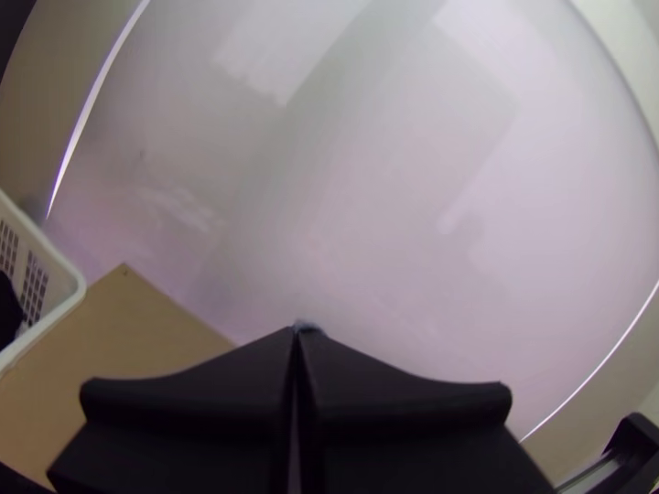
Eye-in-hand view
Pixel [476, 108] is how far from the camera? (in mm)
601
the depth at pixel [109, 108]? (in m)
0.59
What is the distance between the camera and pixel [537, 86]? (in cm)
57
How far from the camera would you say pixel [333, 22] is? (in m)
0.55
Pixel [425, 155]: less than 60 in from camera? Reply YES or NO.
YES
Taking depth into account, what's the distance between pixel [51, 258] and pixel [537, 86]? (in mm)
1125
